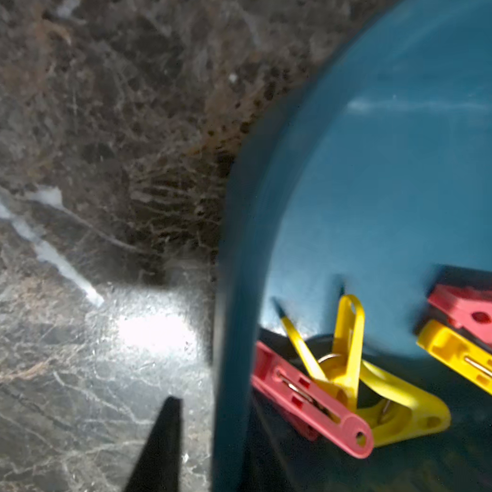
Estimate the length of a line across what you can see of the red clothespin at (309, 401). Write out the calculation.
True size ~ 1.4 cm
Endpoints: (297, 419), (320, 388)
Size in the image = sqrt((320 - 297)**2 + (419 - 388)**2) = 39 px
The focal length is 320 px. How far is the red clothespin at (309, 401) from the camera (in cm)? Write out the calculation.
Distance = focal length * true size / size in the image = 320 * 1.4 / 39 = 11.5 cm
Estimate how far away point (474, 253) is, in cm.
13.3
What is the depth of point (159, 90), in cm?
10.4
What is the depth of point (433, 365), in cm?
14.6
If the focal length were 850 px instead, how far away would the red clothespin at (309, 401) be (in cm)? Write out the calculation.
Distance = focal length * true size / size in the image = 850 * 1.4 / 39 = 30.5 cm
